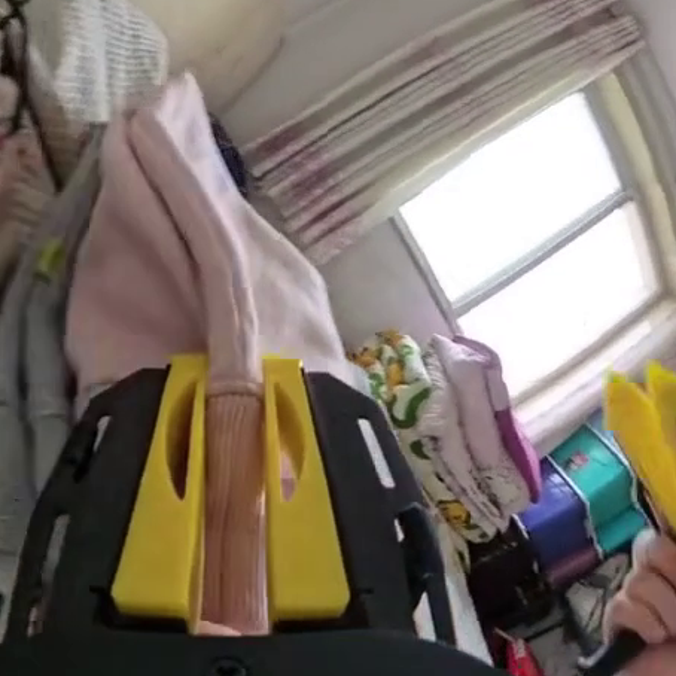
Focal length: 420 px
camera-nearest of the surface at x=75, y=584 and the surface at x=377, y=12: the surface at x=75, y=584
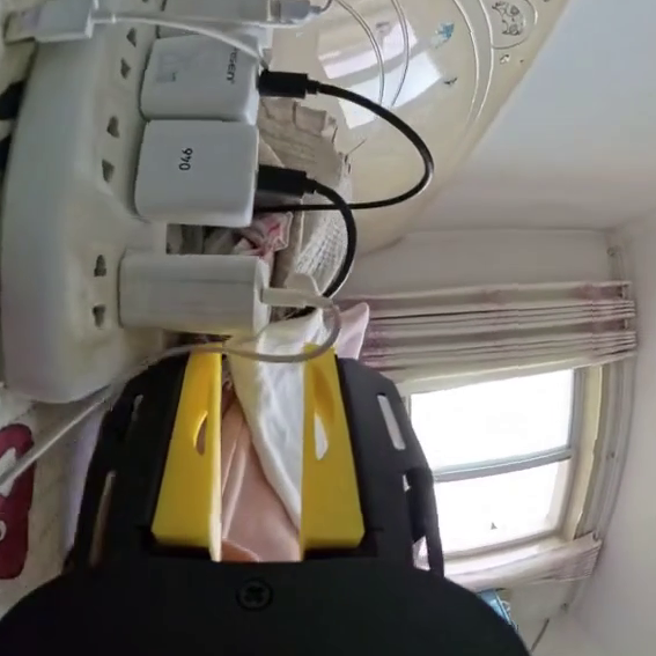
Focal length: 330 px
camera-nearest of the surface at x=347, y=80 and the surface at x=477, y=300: the surface at x=347, y=80
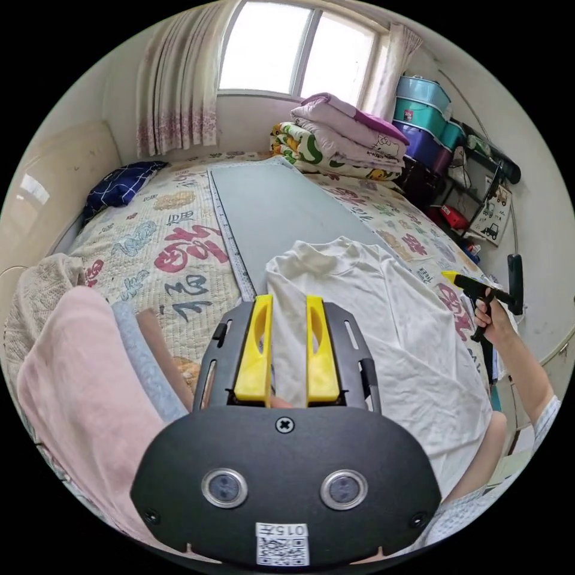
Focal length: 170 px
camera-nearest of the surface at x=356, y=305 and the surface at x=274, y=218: the surface at x=356, y=305
